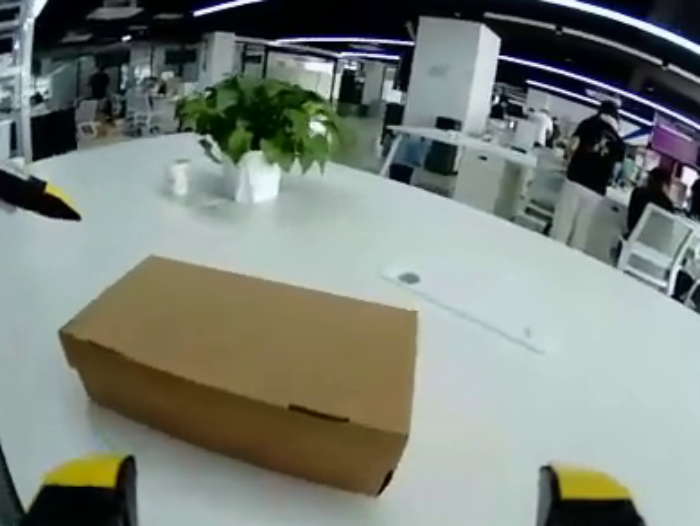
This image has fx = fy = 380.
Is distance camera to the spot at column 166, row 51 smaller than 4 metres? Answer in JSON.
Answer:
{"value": false}
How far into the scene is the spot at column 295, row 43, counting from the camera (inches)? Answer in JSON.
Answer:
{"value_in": 230.2}
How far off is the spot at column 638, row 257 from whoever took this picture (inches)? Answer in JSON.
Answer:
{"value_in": 77.9}
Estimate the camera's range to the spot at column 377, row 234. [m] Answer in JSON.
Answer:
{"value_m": 0.779}
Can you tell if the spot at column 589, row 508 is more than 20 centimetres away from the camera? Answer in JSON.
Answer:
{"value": false}
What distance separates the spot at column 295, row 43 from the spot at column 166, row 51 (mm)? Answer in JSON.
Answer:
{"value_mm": 2486}
